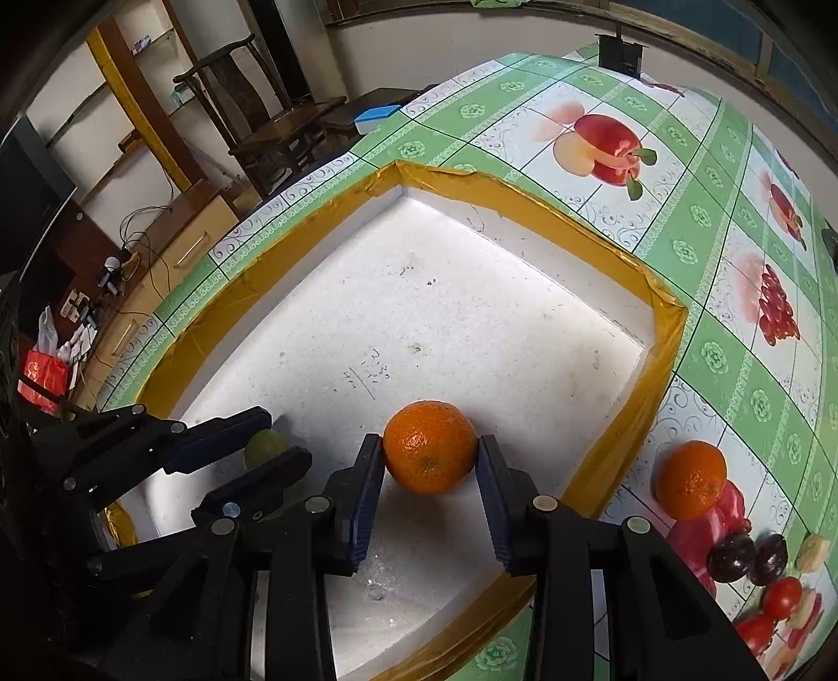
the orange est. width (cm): 3.5
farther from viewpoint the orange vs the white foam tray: white foam tray
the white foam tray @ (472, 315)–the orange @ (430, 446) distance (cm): 7.8
